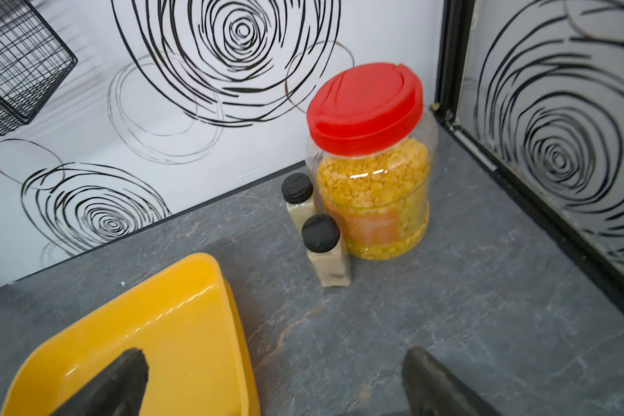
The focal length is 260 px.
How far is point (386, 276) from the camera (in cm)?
34.7
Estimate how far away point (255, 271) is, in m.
0.429
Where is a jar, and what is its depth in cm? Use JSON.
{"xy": [372, 125], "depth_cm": 22.6}
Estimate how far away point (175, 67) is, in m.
0.423
